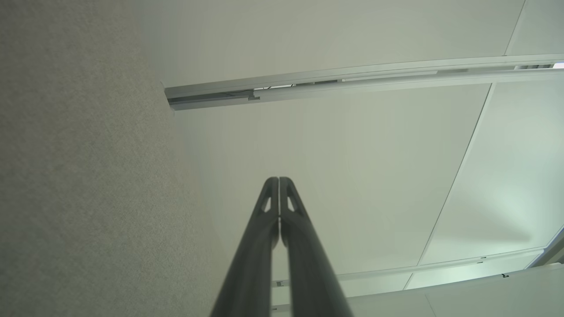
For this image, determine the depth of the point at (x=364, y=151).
764 mm.
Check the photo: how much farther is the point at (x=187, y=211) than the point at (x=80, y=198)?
199 mm.
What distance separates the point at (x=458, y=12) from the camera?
552 mm.
